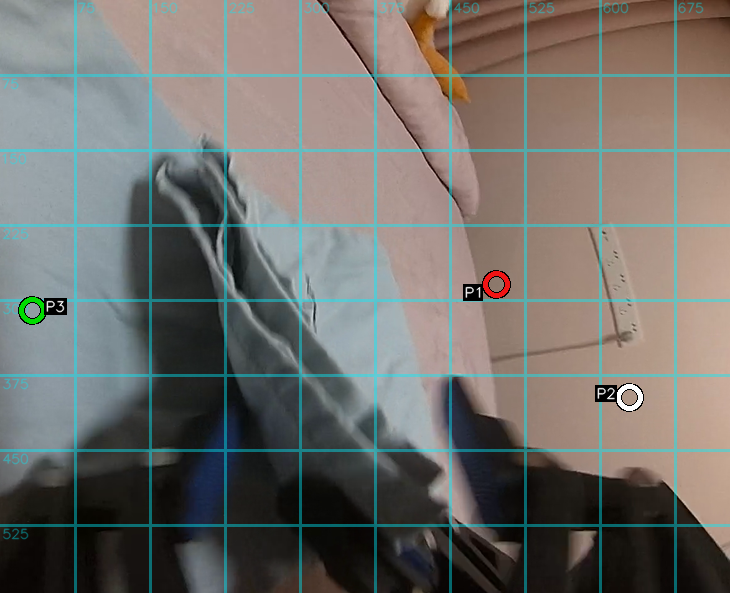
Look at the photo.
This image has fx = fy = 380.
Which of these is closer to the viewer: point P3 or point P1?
point P3
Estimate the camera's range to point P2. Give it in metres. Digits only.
1.066
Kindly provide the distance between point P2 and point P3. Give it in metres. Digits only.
1.466
